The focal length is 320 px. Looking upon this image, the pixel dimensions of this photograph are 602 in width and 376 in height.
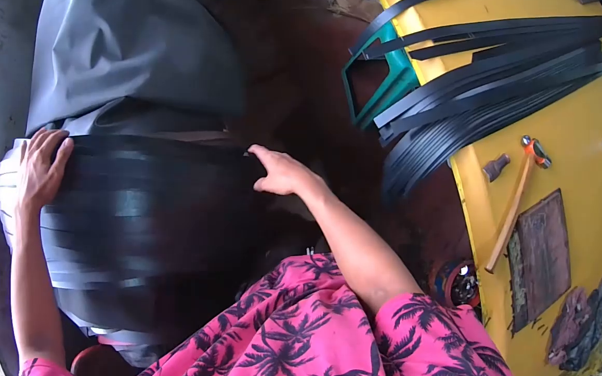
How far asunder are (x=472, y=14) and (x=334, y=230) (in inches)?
26.82

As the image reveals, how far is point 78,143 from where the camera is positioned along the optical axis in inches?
18.16

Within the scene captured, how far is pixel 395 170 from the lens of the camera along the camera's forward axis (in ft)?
2.42

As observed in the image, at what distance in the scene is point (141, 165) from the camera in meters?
0.56

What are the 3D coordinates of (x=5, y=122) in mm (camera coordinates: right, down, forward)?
(-887, -180, 642)

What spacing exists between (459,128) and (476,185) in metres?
0.13

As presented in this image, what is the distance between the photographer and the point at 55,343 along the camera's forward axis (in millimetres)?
297

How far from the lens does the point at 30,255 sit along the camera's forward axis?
0.33 meters

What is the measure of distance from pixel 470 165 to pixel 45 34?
1.12 m

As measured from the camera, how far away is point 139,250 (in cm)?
56.4

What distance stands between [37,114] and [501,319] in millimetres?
1270

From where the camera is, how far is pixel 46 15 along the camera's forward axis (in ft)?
1.86

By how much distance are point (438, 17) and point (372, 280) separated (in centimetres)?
64.1

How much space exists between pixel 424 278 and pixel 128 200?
4.326 feet

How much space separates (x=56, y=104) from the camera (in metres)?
0.55

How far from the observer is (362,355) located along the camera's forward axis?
24.8cm

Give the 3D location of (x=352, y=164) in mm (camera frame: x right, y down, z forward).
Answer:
(218, -95, 1340)

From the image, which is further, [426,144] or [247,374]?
[426,144]

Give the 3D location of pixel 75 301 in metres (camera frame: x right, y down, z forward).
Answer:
(-0.428, 0.239, 0.485)
